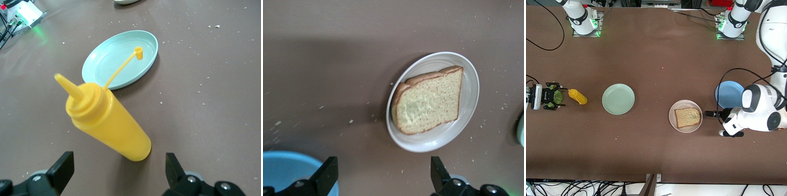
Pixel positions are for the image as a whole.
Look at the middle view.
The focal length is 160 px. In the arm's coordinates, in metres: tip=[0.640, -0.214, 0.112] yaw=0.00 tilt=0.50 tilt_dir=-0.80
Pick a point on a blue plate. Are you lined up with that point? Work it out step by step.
Blue plate: pixel (283, 172)
Going straight down, the gripper lands at: (363, 109)
Offset right in the picture ≈ -0.136 m
Offset up in the picture ≈ -0.079 m
Picture right, in the arm's axes = (cos(yaw), sin(yaw)) = (cos(0.00), sin(0.00)) = (1.000, 0.000)
Picture up, in the arm's axes = (-sin(yaw), cos(yaw)) = (0.000, 1.000)
Move = offset right × picture right + offset up × picture up = -0.136 × (1.000, 0.000) + (-0.079) × (0.000, 1.000) = (-0.136, -0.079) m
Target = tip + move = (0.640, -0.214) + (-0.136, -0.079) = (0.504, -0.293) m
Distance to move = √((-0.136)² + (-0.079)²) = 0.157 m
Lined up (within 0.02 m)? 0.157 ≥ 0.02, so no
